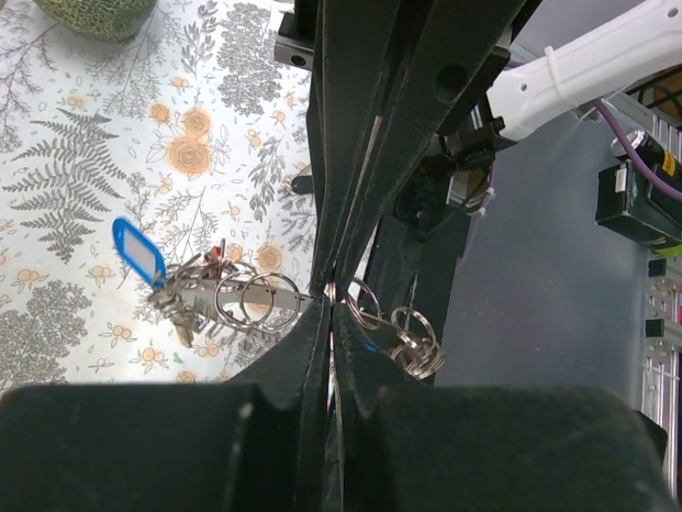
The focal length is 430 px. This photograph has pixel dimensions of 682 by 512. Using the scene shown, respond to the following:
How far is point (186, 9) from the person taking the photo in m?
0.50

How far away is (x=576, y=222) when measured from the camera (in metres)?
0.69

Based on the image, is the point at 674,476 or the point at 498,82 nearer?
the point at 498,82

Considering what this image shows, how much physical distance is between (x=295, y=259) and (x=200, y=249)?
10.5 cm

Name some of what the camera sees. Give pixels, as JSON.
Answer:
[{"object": "blue key", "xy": [135, 249]}]

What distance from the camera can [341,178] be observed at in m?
0.13

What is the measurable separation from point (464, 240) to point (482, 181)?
0.295 feet

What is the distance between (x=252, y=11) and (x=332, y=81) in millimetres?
505

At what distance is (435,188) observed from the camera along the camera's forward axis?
580 millimetres

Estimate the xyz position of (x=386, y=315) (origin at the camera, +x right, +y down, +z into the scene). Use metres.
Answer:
(0.054, 0.072, 0.523)

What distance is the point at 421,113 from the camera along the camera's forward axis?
11.7 centimetres

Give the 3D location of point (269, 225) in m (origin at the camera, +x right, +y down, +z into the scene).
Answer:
(-0.081, -0.034, 0.488)

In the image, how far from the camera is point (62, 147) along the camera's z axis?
42.0 centimetres

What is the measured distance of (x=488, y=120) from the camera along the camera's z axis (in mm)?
452

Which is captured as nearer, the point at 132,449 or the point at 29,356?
the point at 132,449

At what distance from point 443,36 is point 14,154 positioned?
452 millimetres

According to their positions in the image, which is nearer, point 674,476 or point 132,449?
point 132,449

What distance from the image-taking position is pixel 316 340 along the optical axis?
10.3 centimetres
